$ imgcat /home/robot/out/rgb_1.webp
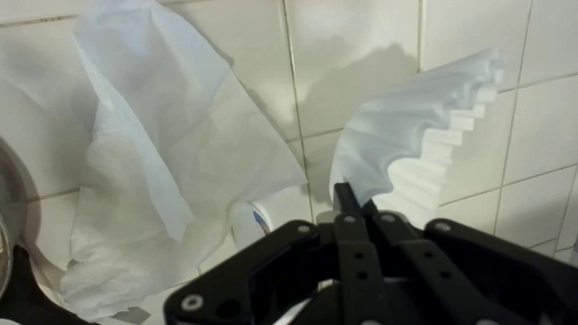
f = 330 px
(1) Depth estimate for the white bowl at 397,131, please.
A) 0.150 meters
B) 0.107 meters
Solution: A
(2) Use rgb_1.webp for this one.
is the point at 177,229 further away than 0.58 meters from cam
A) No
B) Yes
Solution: A
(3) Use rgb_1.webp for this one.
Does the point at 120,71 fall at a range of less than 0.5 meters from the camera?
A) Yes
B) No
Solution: A
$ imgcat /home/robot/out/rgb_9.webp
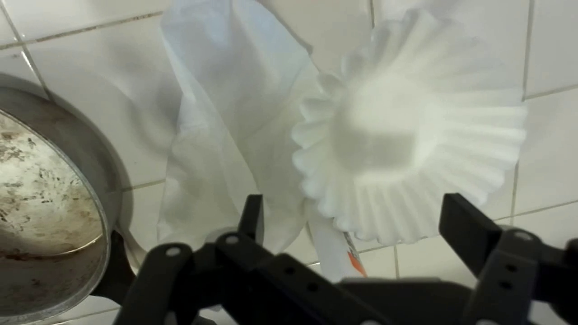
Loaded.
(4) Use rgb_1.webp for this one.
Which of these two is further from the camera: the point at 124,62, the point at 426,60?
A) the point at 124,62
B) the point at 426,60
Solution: B
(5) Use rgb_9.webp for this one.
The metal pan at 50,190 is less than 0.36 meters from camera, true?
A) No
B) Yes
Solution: B
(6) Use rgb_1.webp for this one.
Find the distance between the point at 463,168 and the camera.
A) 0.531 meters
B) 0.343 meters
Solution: B
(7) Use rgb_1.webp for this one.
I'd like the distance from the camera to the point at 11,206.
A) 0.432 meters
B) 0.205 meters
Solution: B
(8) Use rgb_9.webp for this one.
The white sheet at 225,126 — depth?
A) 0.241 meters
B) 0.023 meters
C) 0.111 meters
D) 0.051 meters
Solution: A
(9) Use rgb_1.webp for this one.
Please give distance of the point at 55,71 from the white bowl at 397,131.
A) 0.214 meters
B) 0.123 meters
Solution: A
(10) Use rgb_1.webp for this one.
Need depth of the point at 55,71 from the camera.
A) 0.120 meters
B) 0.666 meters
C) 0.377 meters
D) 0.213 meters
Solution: D
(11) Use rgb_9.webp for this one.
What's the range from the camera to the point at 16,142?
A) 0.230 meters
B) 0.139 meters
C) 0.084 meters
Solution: A
